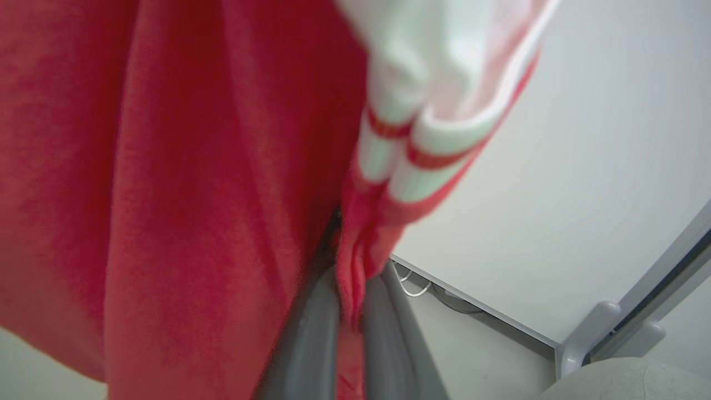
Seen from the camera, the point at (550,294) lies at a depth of 0.589 meters.
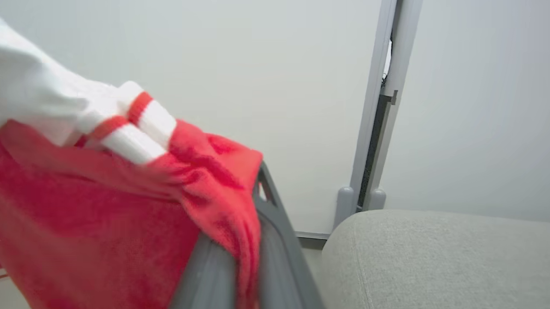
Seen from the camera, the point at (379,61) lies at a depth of 0.614 meters.
